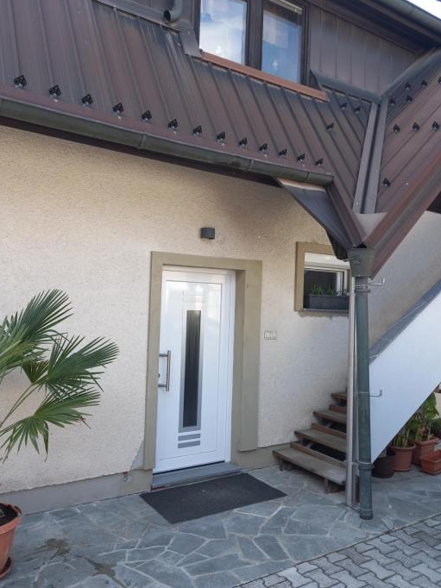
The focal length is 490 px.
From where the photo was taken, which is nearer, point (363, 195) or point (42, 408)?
point (42, 408)

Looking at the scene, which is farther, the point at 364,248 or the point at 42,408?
the point at 364,248

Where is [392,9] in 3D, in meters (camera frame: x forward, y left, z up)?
(7.29, -2.57, 4.25)

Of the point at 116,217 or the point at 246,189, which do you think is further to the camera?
the point at 246,189

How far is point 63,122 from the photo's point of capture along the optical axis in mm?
3925

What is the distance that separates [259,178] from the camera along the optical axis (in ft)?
20.6

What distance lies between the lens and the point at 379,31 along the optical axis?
769cm

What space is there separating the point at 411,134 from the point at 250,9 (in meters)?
2.67

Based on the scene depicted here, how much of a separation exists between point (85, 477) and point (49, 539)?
32.7 inches

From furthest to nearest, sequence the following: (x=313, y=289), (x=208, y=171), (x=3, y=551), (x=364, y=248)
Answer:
(x=313, y=289) → (x=208, y=171) → (x=364, y=248) → (x=3, y=551)

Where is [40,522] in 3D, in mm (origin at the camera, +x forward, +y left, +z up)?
(4643, 1706, -2168)

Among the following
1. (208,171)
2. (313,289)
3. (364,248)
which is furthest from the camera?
(313,289)

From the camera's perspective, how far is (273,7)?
6.72m

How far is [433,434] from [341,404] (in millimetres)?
2050

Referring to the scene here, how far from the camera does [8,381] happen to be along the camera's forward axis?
15.4ft

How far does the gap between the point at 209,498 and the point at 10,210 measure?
11.9 feet

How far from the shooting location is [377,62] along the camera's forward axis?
7670 mm

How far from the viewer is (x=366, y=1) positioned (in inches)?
280

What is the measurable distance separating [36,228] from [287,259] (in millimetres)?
3295

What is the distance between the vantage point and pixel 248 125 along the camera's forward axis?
5.20 m

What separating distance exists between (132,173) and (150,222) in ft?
1.82

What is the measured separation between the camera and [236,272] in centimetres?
641

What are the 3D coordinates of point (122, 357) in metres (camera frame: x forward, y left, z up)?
(5.35, 1.07, -0.69)
